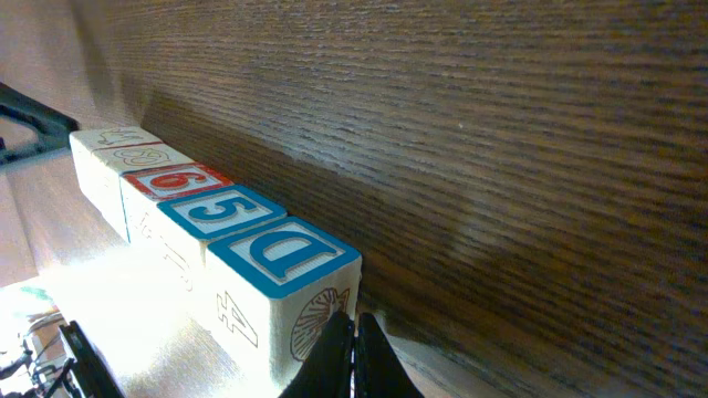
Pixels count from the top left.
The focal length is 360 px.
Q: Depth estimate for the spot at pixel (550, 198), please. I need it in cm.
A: 6.3 cm
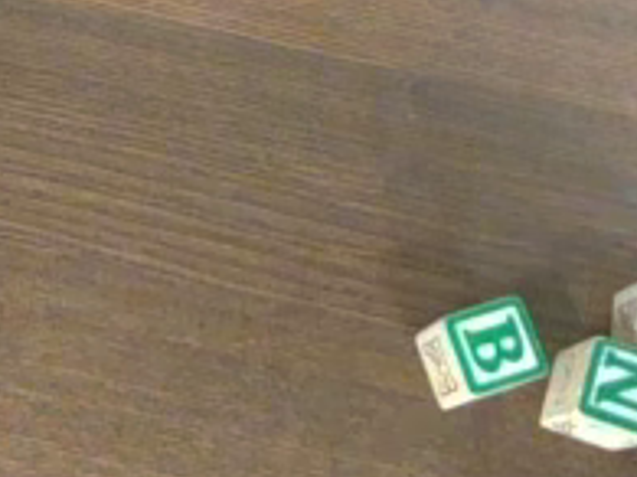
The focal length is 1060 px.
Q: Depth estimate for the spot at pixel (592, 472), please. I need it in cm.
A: 41.8 cm
